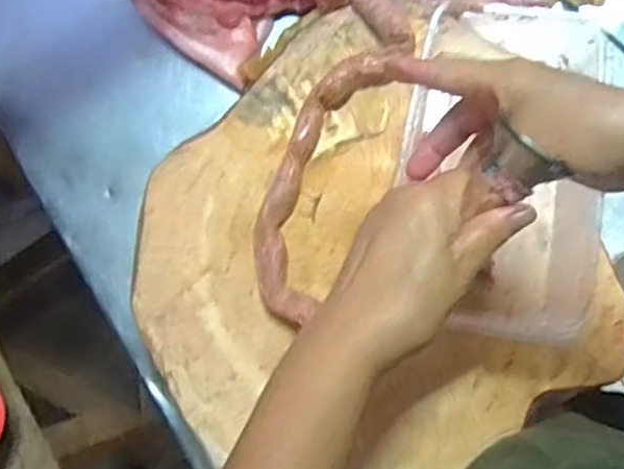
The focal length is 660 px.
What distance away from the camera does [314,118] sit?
1.882 ft

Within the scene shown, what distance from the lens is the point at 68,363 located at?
129.6cm

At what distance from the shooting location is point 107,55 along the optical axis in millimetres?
715

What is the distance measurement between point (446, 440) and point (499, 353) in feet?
0.26

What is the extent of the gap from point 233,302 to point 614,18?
18.77 inches

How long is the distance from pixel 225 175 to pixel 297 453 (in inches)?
12.46

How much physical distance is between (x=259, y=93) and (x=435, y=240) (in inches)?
12.39

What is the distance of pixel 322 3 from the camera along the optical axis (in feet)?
2.08

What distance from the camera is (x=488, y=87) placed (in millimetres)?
349

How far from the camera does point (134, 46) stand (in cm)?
71.2

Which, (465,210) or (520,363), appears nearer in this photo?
(465,210)

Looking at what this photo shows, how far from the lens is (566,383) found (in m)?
0.54

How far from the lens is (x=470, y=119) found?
1.265 ft

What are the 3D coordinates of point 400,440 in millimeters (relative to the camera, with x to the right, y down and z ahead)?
(74, 162, 554)

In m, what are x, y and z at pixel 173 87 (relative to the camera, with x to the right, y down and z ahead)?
(-0.145, -0.160, 0.705)

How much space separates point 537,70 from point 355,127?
26.1cm

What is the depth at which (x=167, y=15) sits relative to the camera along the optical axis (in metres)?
0.68

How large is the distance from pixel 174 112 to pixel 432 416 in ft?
1.30

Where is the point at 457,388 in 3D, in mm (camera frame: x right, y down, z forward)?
(121, 122, 551)
